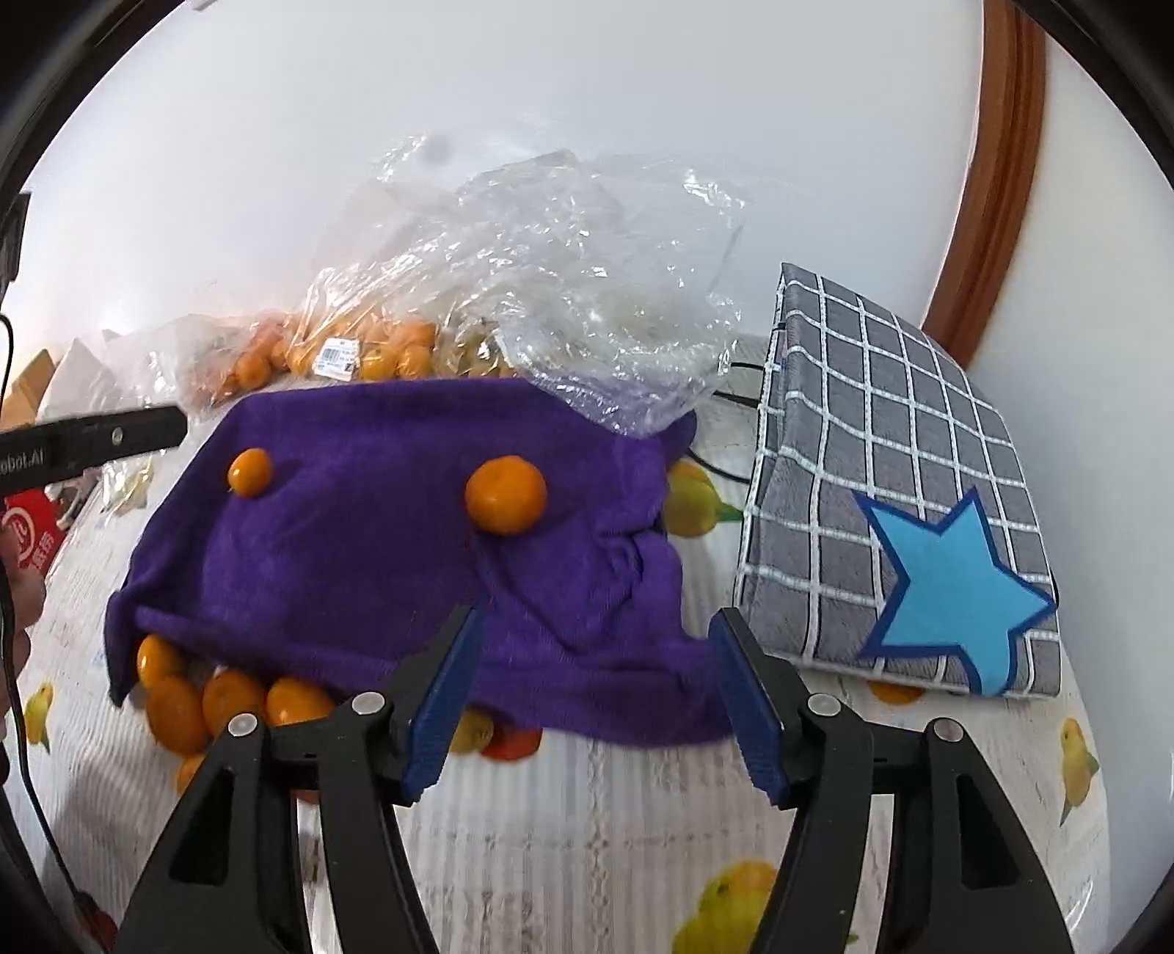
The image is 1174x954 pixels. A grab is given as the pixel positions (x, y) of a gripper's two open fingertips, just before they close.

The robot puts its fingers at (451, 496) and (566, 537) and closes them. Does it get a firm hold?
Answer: Yes

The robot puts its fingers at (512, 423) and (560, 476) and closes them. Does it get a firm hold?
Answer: No

